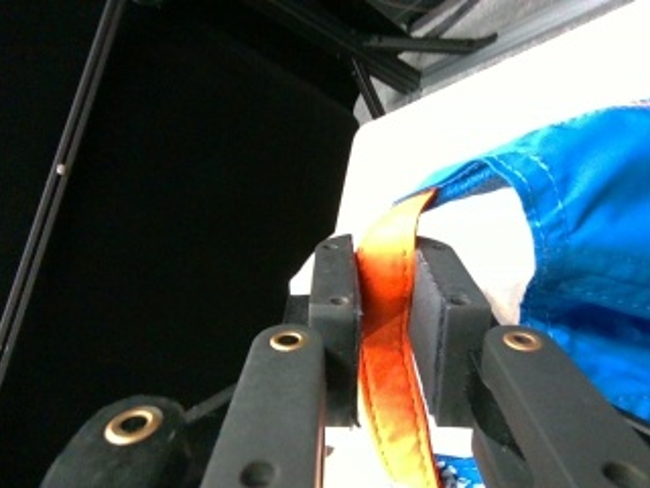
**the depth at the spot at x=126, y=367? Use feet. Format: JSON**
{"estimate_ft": 4}

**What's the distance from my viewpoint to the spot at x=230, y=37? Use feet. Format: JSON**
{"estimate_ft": 4}

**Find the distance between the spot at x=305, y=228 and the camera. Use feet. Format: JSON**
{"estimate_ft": 5}

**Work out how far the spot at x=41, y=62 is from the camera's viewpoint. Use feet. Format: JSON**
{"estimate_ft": 3}

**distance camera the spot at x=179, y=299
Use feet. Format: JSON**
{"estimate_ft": 4}

